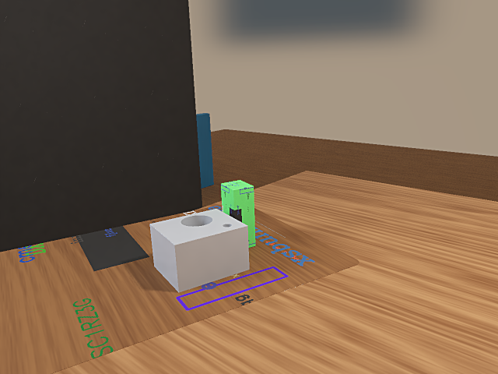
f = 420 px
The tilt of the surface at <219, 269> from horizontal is 90°.
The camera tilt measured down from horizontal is 16°.
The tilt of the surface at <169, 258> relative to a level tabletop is 90°.
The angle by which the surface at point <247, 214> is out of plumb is 0°.
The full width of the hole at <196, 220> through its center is 35 mm.
